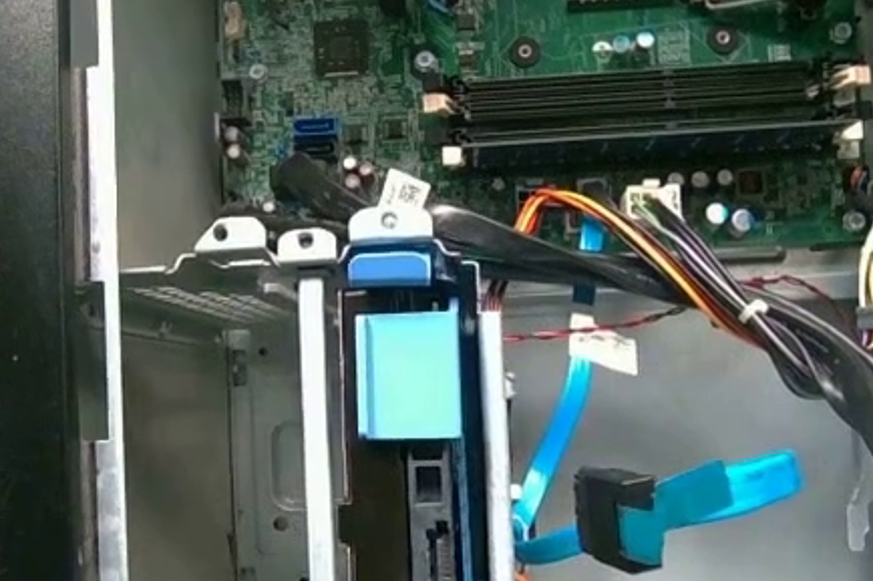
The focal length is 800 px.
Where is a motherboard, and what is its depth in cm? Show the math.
Position in the image: (497, 33)
Edges: (220, 56), (857, 56)
Size in the image = 857 − 220 = 637 px
True size ≈ 24.4 cm
Depth = focal length × true size / size in the image = 800 × 24.4 / 637 = 30.6 cm
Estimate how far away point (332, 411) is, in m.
0.17
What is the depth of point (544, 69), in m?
0.31
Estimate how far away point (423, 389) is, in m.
0.17
